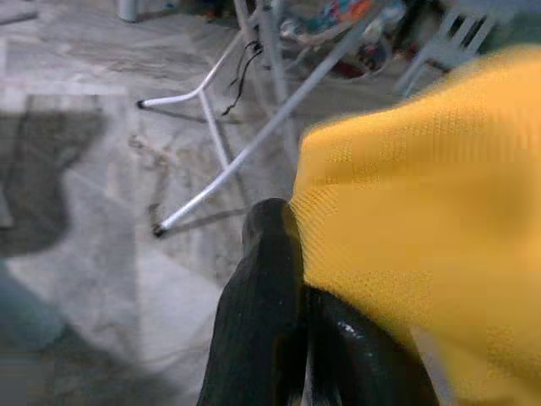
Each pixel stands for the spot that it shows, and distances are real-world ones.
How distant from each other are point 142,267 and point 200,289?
0.146 m

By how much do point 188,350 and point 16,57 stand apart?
1092mm

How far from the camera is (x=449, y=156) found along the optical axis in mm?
66

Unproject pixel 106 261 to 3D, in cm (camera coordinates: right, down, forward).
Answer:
(-38.5, 13.5, 78.8)

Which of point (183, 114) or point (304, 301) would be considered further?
point (183, 114)

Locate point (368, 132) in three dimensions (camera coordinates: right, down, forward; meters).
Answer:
(0.022, -0.016, 0.079)

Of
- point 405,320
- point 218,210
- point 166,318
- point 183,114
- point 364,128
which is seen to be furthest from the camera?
point 183,114

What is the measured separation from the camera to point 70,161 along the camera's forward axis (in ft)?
3.002

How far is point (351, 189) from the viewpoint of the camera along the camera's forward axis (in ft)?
0.259

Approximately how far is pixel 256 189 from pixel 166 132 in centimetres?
34.8

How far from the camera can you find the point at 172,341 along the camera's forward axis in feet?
2.378

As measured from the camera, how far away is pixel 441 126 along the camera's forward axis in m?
0.066

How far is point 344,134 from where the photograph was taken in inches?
3.32

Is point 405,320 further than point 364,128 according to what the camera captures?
No

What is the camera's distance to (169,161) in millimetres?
1022

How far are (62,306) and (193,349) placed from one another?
0.938 ft

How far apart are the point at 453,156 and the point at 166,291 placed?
79.8cm

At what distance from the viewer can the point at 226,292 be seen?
64 millimetres

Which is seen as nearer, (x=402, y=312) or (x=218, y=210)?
(x=402, y=312)

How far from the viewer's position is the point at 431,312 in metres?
0.059

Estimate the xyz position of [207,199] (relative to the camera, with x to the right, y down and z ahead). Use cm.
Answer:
(-18.7, -1.2, 97.4)

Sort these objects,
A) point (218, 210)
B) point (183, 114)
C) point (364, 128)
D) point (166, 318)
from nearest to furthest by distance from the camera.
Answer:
point (364, 128) → point (166, 318) → point (218, 210) → point (183, 114)

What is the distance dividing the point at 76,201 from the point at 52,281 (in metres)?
0.209
